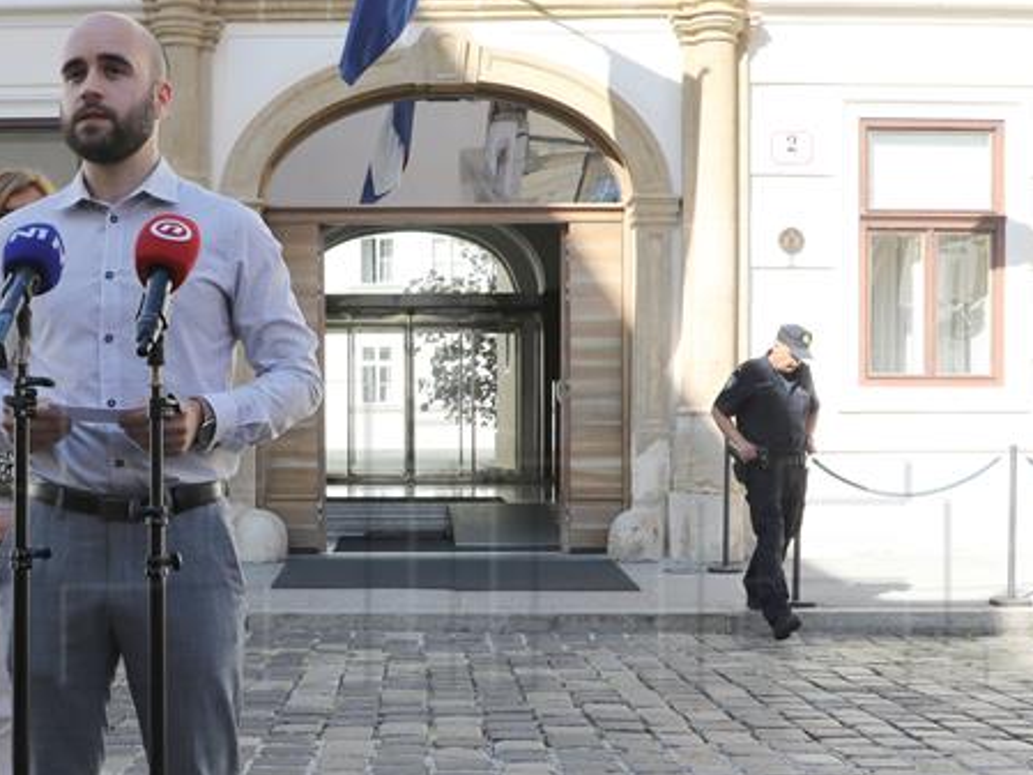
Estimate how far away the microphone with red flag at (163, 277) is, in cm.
302.1
